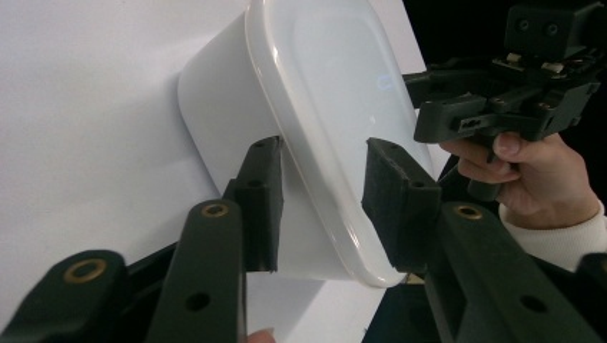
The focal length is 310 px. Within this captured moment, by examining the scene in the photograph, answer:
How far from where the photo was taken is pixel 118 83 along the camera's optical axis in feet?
0.390

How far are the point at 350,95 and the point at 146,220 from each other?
0.305 feet

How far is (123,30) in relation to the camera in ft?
0.411

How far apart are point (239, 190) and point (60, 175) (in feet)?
0.222

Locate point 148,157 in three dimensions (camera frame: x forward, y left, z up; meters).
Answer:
(0.122, 0.061, 0.005)

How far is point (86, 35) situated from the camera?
0.373ft

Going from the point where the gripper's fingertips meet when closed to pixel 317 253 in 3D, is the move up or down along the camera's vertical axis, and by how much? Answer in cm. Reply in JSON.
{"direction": "down", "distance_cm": 3.6}

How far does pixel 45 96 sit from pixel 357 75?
4.51 inches

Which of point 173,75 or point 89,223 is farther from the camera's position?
point 173,75

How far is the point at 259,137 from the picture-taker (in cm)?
10.3

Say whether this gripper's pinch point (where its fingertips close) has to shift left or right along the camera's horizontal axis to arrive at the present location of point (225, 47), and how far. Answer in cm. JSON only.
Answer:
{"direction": "left", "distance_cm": 3.1}

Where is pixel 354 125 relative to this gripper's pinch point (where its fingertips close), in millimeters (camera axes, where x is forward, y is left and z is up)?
(11, -15, 13)

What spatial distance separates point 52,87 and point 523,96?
227mm

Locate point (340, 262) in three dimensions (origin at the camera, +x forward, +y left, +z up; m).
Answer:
(0.113, -0.013, -0.033)

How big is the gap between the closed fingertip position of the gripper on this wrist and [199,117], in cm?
5.5

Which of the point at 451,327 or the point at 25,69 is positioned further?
the point at 25,69

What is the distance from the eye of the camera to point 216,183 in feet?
0.460

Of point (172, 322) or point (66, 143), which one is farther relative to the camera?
point (66, 143)

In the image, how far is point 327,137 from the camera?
104 mm

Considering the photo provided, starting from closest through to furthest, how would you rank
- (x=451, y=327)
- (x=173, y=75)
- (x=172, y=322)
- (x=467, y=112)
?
(x=172, y=322) → (x=451, y=327) → (x=173, y=75) → (x=467, y=112)

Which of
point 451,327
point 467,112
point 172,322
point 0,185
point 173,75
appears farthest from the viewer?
point 467,112

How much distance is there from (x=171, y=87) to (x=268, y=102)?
62mm

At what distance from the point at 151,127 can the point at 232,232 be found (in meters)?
0.083

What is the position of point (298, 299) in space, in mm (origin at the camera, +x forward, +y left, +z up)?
(168, 3, -69)

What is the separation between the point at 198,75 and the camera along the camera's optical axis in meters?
0.120

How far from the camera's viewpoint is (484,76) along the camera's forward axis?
0.738 feet

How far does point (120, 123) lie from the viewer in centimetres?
11.7
